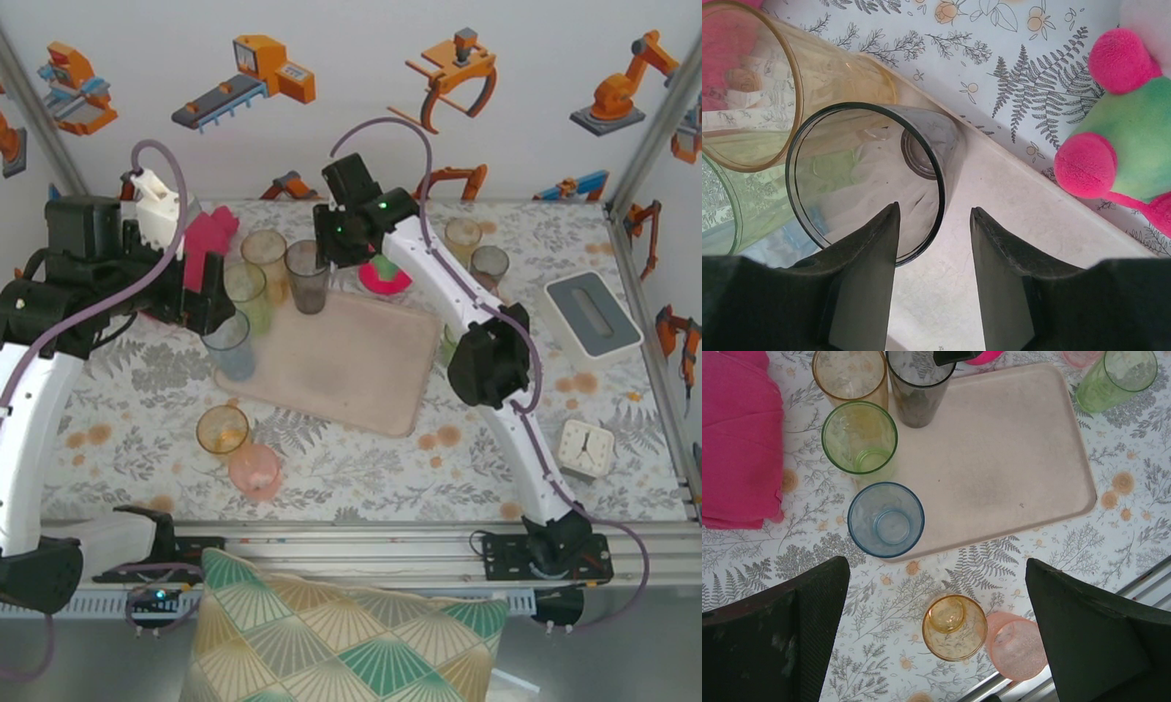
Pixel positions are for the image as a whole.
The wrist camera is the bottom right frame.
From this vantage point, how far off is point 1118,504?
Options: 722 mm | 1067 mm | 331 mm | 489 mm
489 mm
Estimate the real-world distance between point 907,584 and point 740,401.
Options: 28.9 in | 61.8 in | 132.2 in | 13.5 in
13.5 in
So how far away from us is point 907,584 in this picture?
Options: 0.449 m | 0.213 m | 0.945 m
0.449 m
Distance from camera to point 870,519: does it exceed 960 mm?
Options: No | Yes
No
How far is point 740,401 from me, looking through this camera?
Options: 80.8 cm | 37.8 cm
37.8 cm
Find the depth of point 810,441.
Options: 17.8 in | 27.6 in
17.8 in
